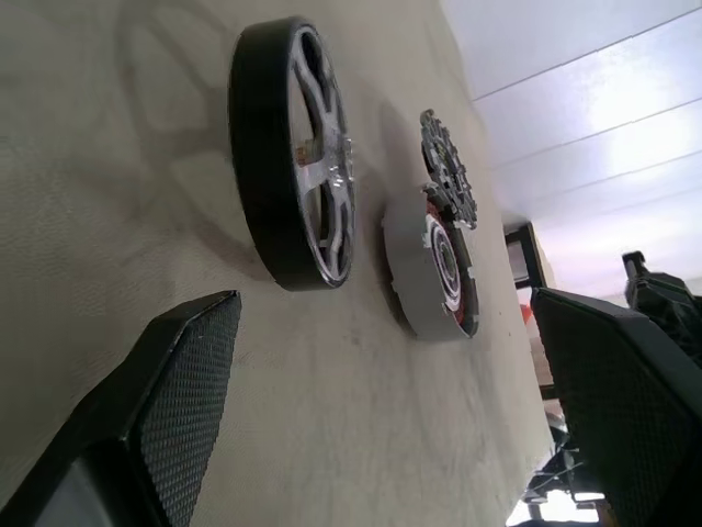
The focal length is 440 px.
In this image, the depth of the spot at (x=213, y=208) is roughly 129 mm.
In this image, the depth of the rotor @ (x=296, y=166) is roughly 114 mm.
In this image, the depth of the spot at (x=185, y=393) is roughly 70 mm.
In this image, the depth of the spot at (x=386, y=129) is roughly 297 mm.
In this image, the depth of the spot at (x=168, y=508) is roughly 63 mm.
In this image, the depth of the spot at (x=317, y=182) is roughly 136 mm.
